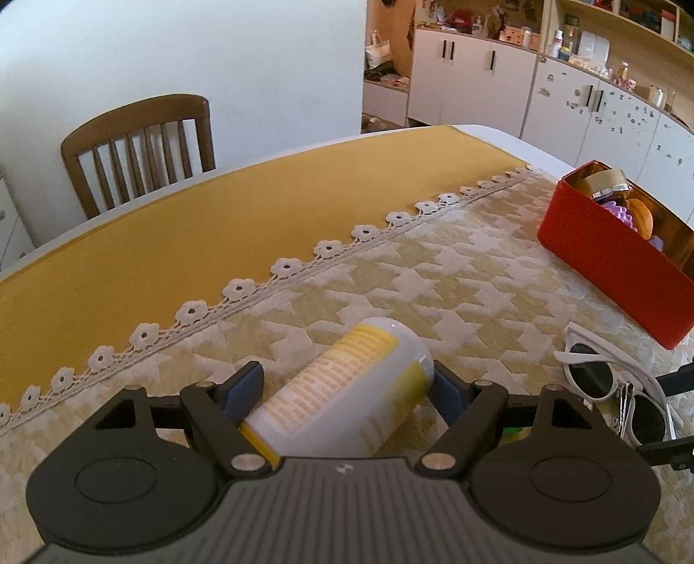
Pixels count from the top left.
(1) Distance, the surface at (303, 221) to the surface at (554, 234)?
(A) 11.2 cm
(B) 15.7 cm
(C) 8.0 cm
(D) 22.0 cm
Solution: D
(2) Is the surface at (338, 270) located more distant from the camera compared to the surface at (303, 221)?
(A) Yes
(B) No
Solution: B
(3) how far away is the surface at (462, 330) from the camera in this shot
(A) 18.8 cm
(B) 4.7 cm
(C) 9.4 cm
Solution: A
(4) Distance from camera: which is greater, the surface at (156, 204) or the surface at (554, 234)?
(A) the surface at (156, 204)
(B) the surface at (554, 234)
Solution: A
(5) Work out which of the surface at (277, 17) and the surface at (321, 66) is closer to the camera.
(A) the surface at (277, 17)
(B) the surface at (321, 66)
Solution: A
